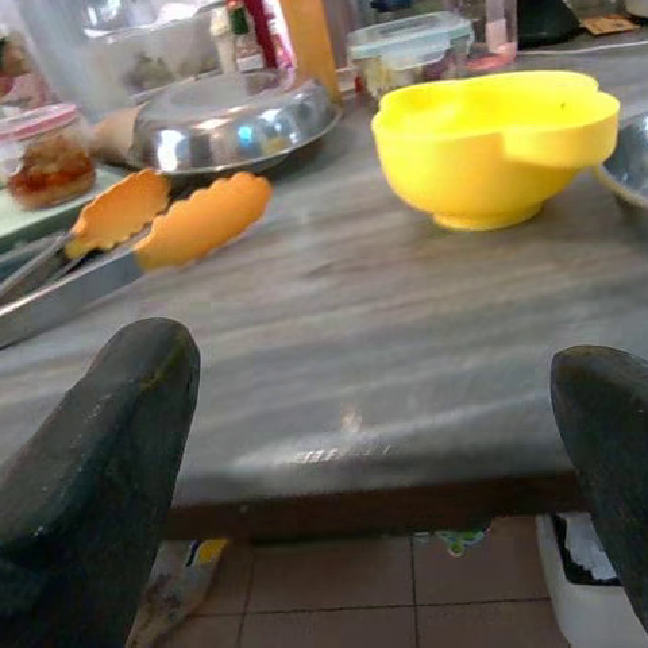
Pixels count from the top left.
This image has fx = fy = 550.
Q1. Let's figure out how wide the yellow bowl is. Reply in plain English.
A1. Just about 0.103m.

